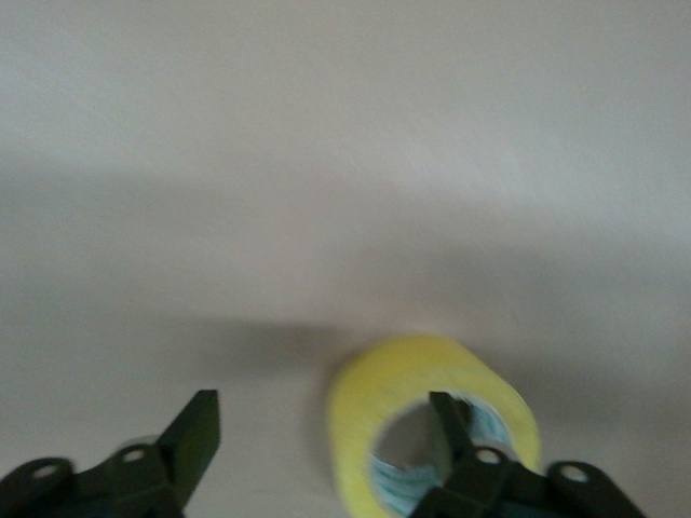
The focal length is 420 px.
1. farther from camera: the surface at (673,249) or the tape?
the surface at (673,249)
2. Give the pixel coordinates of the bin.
not found
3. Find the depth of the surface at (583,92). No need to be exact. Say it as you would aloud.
two hundred forty-three millimetres
